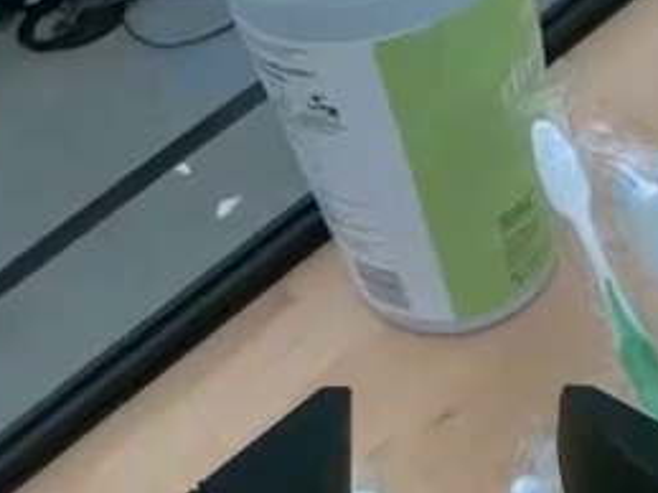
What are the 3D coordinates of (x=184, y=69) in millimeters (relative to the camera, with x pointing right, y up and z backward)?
(-352, 432, -2056)

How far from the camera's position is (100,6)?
2.283 m

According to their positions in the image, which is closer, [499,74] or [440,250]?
[499,74]

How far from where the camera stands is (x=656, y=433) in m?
0.086

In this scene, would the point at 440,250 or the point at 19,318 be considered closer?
the point at 440,250

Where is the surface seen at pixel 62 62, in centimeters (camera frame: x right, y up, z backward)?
(-70.3, 48.6, -223.2)

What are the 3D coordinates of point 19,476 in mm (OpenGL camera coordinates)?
(-152, -114, -411)

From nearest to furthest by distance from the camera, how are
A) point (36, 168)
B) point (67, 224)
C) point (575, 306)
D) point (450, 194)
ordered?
point (450, 194) → point (575, 306) → point (67, 224) → point (36, 168)

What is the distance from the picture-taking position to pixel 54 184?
1946mm

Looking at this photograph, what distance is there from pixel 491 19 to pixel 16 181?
6.246 feet

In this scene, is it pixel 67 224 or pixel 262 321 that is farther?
pixel 67 224

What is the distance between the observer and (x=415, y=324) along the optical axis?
39.0cm

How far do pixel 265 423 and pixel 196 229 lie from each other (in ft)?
4.446

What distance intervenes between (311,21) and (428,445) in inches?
7.83

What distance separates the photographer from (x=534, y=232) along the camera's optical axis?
0.353 meters

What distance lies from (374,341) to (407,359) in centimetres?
2.0

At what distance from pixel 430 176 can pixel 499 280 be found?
8.1cm

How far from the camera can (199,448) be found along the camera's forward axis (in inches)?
15.65

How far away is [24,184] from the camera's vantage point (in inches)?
77.95

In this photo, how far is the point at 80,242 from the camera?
1804 millimetres

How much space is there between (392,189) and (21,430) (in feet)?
0.755

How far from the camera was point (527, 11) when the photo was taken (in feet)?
0.913

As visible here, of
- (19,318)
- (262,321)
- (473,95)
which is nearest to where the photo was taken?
(473,95)
